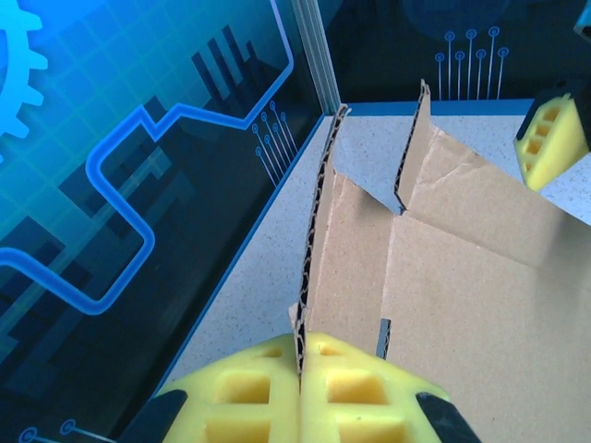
1. Estimate the distance between the camera and point (142, 344). Report lengths in cm.
50.4cm
2. Which is the more distant of point (130, 205) and point (333, 352)?
Point (130, 205)
3. Pick the farther one: point (131, 84) or point (295, 265).
Point (295, 265)
4. Determine the distance from point (131, 84) to point (160, 93). Report lengths in cm.
4.3cm
5. At what distance from the camera does point (160, 93) appear? Report lengths in cm.
48.2cm
6. Find the depth of point (167, 308). Report lengths in cm.
53.6cm
